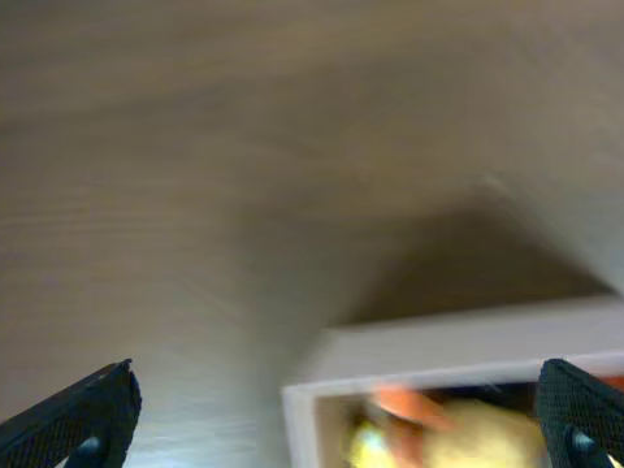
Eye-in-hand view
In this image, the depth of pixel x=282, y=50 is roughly 0.285 m.
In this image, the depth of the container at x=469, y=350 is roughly 0.209 m.
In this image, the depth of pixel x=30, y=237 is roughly 0.334 m.
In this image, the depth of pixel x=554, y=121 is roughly 0.247 m.
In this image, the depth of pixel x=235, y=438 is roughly 0.300 m.
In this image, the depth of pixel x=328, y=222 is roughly 0.281 m.
